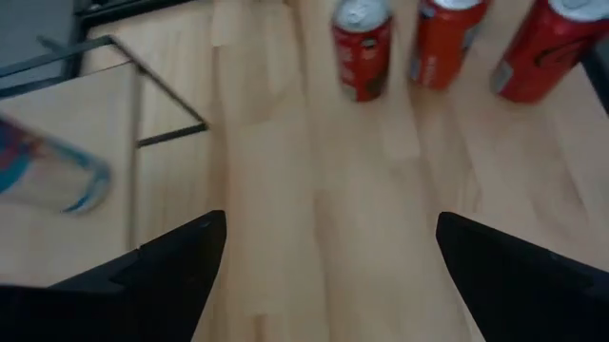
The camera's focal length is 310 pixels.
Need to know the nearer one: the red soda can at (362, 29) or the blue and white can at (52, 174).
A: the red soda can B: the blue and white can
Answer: B: the blue and white can
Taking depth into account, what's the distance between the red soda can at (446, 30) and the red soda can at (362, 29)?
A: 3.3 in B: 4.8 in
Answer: A: 3.3 in
